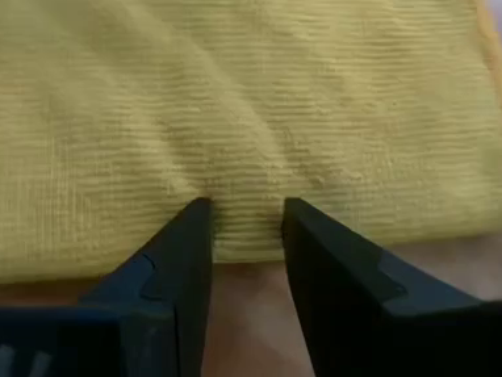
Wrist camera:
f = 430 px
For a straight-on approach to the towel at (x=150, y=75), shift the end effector 1.0 inches left and 1.3 inches up.
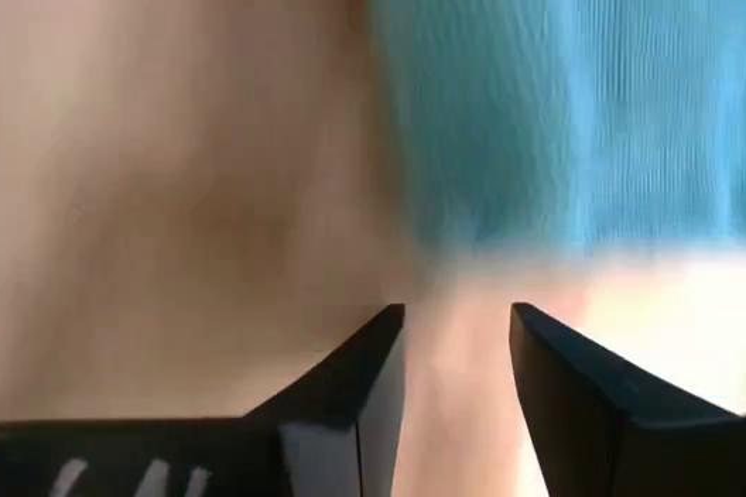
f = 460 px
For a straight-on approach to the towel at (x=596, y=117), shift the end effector 1.6 inches right and 1.7 inches up.
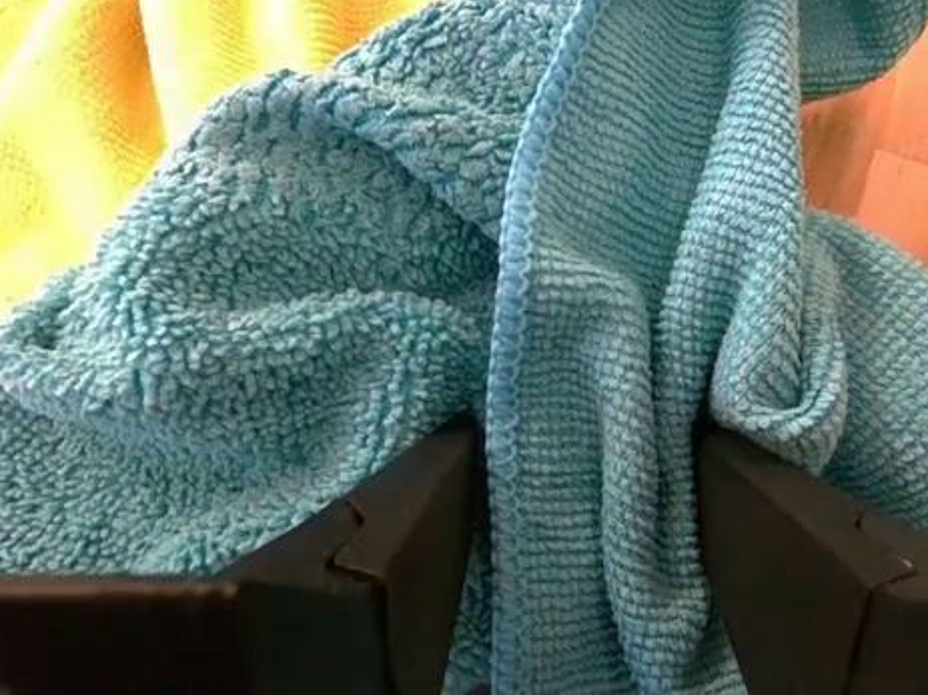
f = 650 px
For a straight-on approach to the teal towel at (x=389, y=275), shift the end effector 1.3 inches left and 1.2 inches up.
